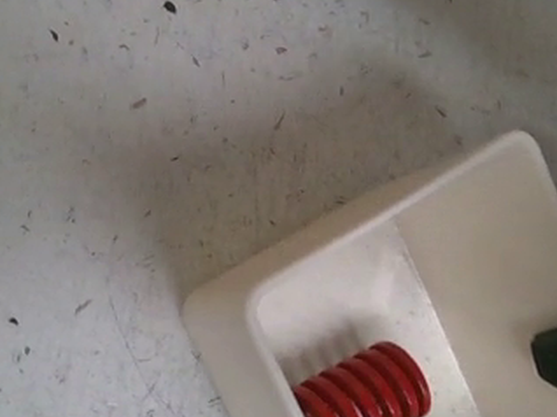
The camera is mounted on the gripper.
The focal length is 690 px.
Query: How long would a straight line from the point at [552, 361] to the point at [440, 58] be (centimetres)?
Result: Approx. 14.2 centimeters.
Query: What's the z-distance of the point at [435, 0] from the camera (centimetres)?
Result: Approx. 31.3 centimeters.
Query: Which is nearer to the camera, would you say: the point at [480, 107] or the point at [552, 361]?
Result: The point at [552, 361].
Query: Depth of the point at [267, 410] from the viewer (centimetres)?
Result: Approx. 19.1 centimeters.
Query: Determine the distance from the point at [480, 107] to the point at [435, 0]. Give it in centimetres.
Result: Approx. 5.2 centimeters.
